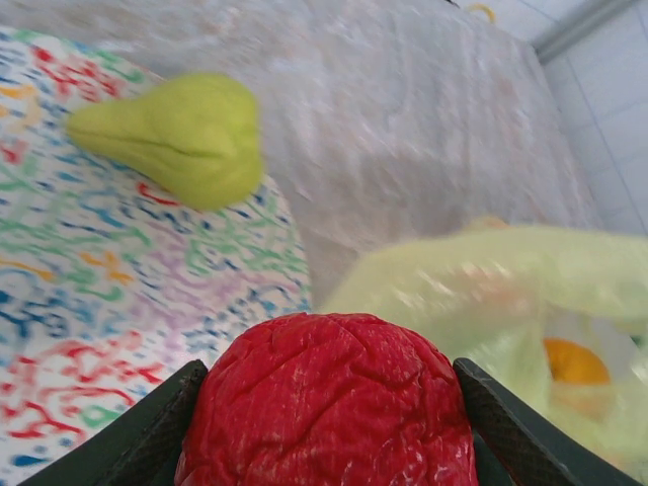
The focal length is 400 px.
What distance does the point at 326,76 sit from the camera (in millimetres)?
328

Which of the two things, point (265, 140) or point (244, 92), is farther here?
point (265, 140)

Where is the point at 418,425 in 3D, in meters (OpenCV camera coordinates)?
(0.018, 0.034, 0.073)

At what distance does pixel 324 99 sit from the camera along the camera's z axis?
1.041ft

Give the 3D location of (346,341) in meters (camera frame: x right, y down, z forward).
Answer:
(0.005, 0.020, 0.080)

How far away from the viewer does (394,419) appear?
2.83 inches

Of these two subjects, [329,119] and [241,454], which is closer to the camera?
[241,454]

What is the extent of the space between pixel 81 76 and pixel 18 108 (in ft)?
0.116

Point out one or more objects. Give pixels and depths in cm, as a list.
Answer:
- plastic bag (486,289): 16.4 cm
- round plate (112,294): 18.5 cm

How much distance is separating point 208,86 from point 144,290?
0.330 ft

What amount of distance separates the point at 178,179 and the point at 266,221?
0.070m

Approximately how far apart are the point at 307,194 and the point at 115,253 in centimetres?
12.9

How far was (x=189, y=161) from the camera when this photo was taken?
0.571 ft

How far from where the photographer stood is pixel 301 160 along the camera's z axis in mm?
283

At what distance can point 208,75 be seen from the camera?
7.09 inches

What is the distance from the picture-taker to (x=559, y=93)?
0.674 meters

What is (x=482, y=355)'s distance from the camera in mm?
170

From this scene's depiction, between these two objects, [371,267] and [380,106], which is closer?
[371,267]
